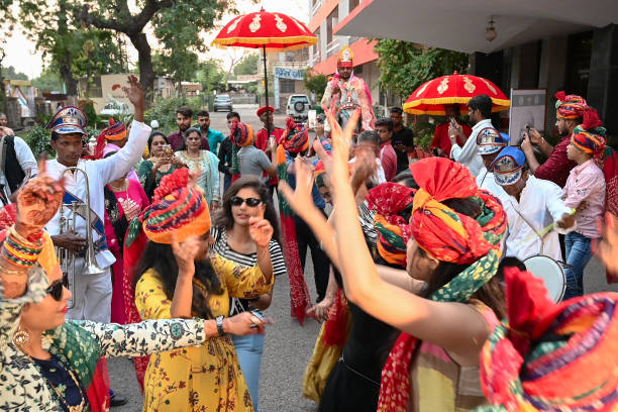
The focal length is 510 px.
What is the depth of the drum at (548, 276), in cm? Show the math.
Endpoints: (527, 258), (562, 299)
Physical size ≈ 32.5 cm
Size in pixels = √((562 - 527)² + (299 - 258)²) = 54 px
Distance = focal length · physical size / size in pixels = 510 · 32.5 / 54 = 306.9 cm
